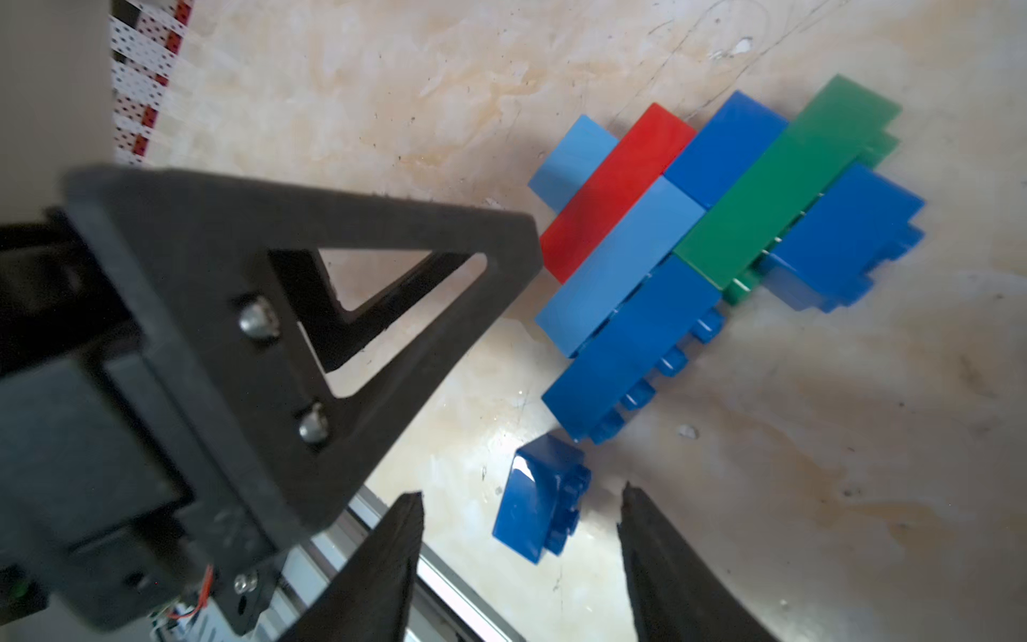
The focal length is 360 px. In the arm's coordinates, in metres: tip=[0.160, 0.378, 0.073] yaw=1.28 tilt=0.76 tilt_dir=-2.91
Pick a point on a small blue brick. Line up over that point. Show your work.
Small blue brick: pixel (547, 482)
Going straight down, the gripper lands at: (553, 494)
Error right in the picture ≈ -0.002 m
Error up in the picture ≈ 0.003 m
Picture right, in the arm's axes = (cos(yaw), sin(yaw)) = (cos(1.28), sin(1.28)) = (0.287, 0.958)
Picture up, in the arm's axes = (-sin(yaw), cos(yaw)) = (-0.958, 0.287)
Move = error right × picture right + error up × picture up = -0.002 × (0.287, 0.958) + 0.003 × (-0.958, 0.287) = (-0.003, -0.001) m
New position = tip + move = (0.160, 0.378) + (-0.003, -0.001) = (0.157, 0.377) m
Length of the move = √((-0.003)² + (-0.001)²) = 0.003 m
Lined up before the move (within 0.02 m)? 0.003 < 0.02, so yes
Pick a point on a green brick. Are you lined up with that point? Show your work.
Green brick: pixel (847, 114)
Going straight down, the gripper lands at: (553, 494)
Error right in the picture ≈ 0.087 m
Error up in the picture ≈ 0.103 m
Picture right, in the arm's axes = (cos(yaw), sin(yaw)) = (cos(1.28), sin(1.28)) = (0.287, 0.958)
Picture up, in the arm's axes = (-sin(yaw), cos(yaw)) = (-0.958, 0.287)
Move = error right × picture right + error up × picture up = 0.087 × (0.287, 0.958) + 0.103 × (-0.958, 0.287) = (-0.074, 0.113) m
New position = tip + move = (0.160, 0.378) + (-0.074, 0.113) = (0.086, 0.491) m
Length of the move = √((-0.074)² + 0.113²) = 0.135 m
Lined up (within 0.02 m)? 0.135 ≥ 0.02, so no
